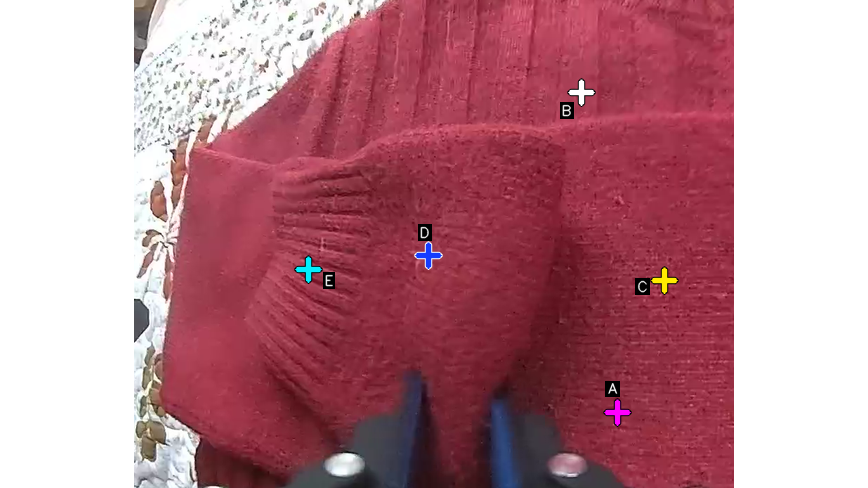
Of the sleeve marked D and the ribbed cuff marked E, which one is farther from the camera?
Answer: the ribbed cuff
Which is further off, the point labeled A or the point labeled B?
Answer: the point labeled B
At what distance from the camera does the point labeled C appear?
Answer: about 10.8 cm
